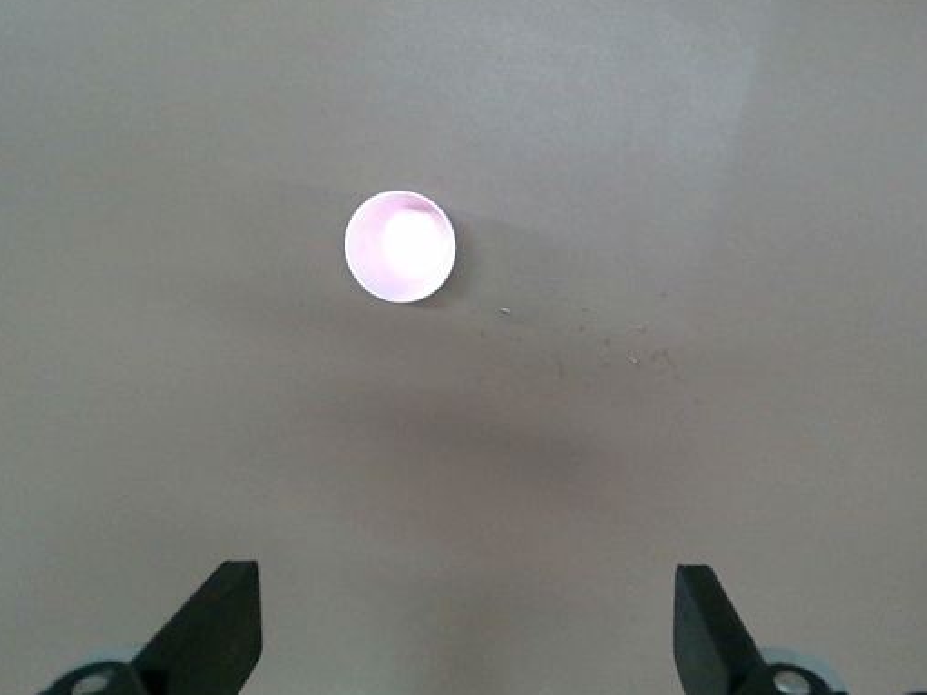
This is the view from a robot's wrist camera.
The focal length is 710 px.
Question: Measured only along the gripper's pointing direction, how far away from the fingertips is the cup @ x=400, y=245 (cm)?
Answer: 40.1 centimeters

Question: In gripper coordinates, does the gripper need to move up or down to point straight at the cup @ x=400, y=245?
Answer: up

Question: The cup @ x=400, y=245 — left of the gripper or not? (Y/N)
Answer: Y

